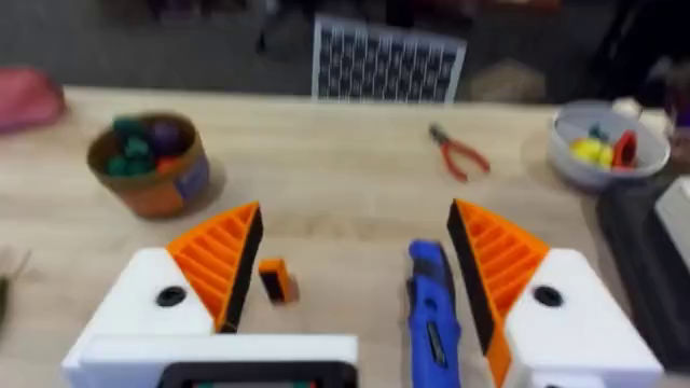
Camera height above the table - 439 mm
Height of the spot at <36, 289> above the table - 0 mm
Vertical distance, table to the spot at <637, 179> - 60 mm
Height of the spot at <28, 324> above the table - 0 mm
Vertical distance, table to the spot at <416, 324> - 36 mm
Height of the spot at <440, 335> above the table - 40 mm
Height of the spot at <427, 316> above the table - 40 mm
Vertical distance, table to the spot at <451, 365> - 38 mm
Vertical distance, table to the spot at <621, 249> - 30 mm
